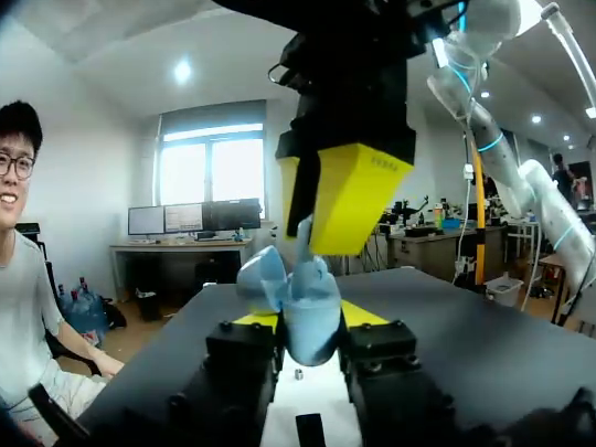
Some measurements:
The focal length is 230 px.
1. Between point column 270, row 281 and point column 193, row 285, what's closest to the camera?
It looks like point column 270, row 281 is nearer.
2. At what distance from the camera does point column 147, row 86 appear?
199 cm, roughly.
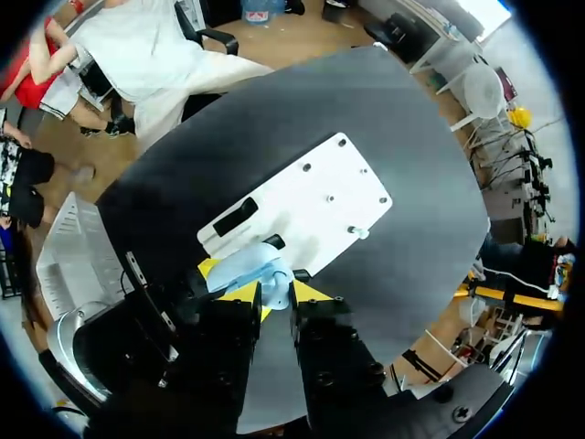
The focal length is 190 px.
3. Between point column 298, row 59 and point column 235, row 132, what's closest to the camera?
It looks like point column 235, row 132 is nearer.
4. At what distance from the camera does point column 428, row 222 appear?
32 cm, roughly.
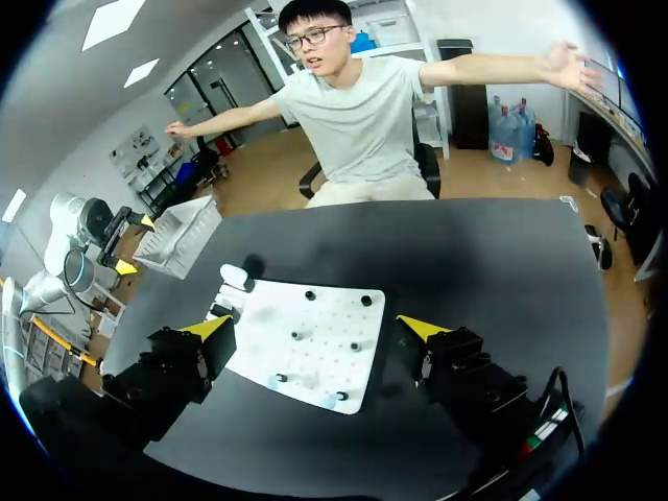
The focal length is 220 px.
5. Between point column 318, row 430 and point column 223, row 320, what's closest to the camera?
It looks like point column 223, row 320 is nearer.
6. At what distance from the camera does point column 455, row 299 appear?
23 cm, roughly.
